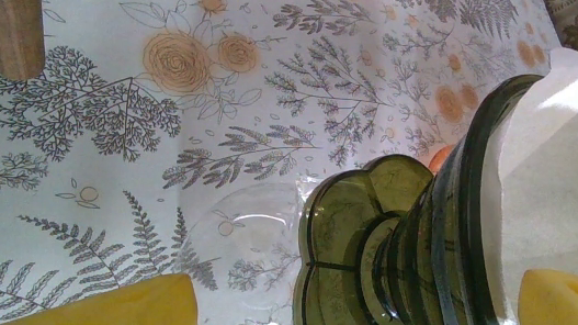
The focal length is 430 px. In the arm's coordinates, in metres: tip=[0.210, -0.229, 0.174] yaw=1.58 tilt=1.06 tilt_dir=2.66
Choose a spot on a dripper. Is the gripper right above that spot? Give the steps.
Dripper: at (435, 244)
Where the gripper would land: (149, 313)
Error right in the picture: about 0.014 m
Error up in the picture: about 0.010 m
Picture right, in the arm's axes = (cos(yaw), sin(yaw)) = (cos(1.58), sin(1.58)) = (-0.009, 1.000)
Picture up, in the arm's axes = (-sin(yaw), cos(yaw)) = (-1.000, -0.009)
Move = error right * picture right + error up * picture up = 0.014 * (-0.009, 1.000) + 0.010 * (-1.000, -0.009) = (-0.010, 0.014) m
New position = tip + move = (0.210, -0.229) + (-0.010, 0.014) = (0.200, -0.215) m
Distance to move = sqrt((-0.010)^2 + 0.014^2) = 0.017 m
Lined up (within 0.02 m)? 0.017 < 0.02, so yes
